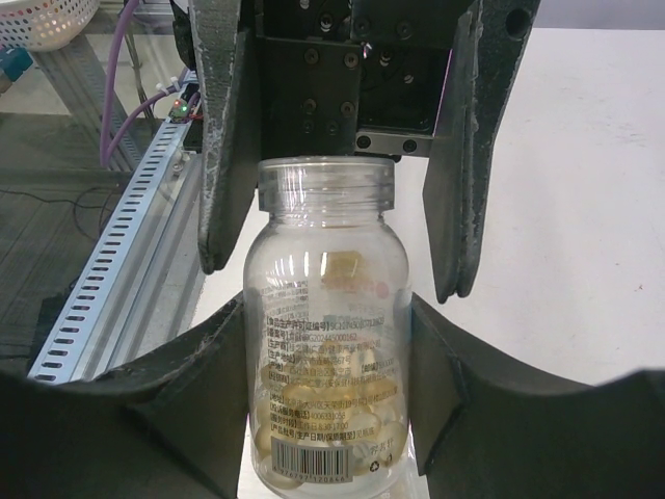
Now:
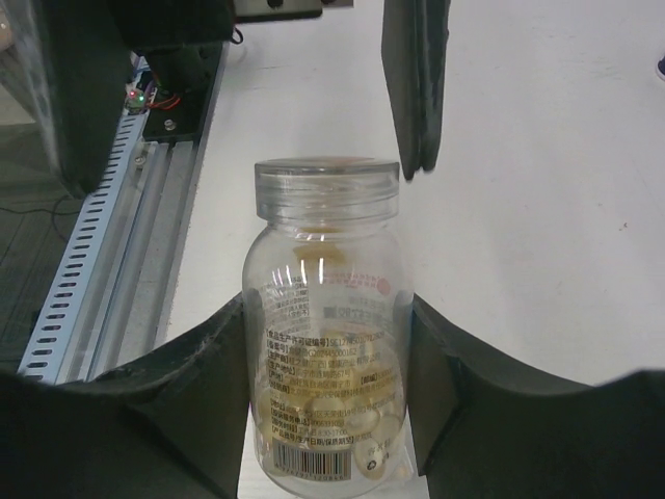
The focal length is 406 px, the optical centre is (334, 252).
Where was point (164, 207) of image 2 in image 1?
[196, 215]
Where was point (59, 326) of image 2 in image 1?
[83, 318]
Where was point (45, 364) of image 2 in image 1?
[65, 353]
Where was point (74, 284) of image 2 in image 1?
[101, 278]
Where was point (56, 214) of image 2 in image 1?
[78, 206]
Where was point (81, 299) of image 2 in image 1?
[107, 294]
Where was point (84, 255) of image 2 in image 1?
[114, 251]
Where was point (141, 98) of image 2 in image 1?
[184, 108]
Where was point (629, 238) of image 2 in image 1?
[643, 300]
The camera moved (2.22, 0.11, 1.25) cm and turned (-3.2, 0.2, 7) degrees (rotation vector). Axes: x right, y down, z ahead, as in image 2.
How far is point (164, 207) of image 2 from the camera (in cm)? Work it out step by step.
Match in image 1: (196, 215)
Lens distortion: small
Without the rotation = (196, 215) rotated by (3.2, -0.2, -7) degrees = (189, 209)
Disparity in x = 189 − 164 = 25 px
Pixels from centre = 189 − 334 = -145 px
Depth = (focal length × move right − pixels from centre × move ahead) ÷ disparity = (406 × 2.22 − (-145) × 1.25) ÷ 25 = (901.32 − (-181.25)) ÷ 25 = 1082.57 ÷ 25 = 43.3 cm
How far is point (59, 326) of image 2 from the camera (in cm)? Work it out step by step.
Match in image 1: (83, 318)
Lens distortion: small
Without the rotation = (83, 318) rotated by (3.2, -0.2, -7) degrees = (92, 325)
Disparity in x = 92 − 59 = 33 px
Pixels from centre = 92 − 334 = -242 px
Depth = (focal length × move right − pixels from centre × move ahead) ÷ disparity = (406 × 2.22 − (-242) × 1.25) ÷ 33 = (901.32 − (-302.5)) ÷ 33 = 1203.82 ÷ 33 = 36.5 cm
